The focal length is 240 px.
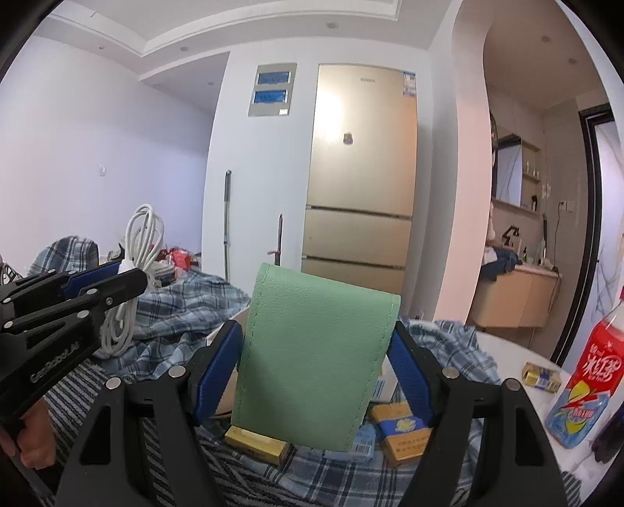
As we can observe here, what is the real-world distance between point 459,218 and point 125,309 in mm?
1363

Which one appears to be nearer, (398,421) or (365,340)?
(365,340)

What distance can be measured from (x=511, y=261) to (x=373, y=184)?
932 millimetres

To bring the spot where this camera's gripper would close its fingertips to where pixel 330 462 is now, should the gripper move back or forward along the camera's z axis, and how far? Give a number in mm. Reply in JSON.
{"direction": "forward", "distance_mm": 40}

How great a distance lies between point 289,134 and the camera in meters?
1.561

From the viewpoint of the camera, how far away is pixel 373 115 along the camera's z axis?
997mm

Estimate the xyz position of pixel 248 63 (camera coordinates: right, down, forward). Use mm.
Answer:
(-525, -1660, 1460)

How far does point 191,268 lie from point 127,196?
1.337 meters

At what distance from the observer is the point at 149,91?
1.890 m

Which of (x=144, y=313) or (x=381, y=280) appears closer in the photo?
(x=144, y=313)

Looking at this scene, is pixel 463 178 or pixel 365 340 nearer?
pixel 365 340

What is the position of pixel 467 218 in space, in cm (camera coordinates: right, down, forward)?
(84.9, -22.7, 108.5)

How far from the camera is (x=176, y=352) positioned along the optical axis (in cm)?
27.6

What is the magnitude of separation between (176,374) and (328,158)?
1148 millimetres

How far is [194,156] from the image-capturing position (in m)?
3.087

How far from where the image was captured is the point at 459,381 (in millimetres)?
63

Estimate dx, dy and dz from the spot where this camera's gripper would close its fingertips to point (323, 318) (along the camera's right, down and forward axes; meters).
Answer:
(0.005, -0.010, -0.021)

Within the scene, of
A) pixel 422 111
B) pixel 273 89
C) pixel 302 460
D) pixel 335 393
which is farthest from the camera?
pixel 273 89

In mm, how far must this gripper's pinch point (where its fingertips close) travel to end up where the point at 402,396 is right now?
236

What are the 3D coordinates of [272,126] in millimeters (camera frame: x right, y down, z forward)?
(-285, -995, 1563)

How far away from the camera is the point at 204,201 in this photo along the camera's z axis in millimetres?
1757

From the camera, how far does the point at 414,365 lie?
78 millimetres

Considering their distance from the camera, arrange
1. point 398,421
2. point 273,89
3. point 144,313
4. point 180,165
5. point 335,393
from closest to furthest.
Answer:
point 335,393 < point 398,421 < point 144,313 < point 273,89 < point 180,165

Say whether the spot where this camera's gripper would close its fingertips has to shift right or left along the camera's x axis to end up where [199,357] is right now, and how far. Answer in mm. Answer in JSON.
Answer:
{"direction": "left", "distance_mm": 45}

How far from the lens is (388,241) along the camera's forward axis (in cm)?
111.2

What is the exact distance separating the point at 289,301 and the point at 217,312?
38.1 cm

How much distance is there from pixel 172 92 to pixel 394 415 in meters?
3.678
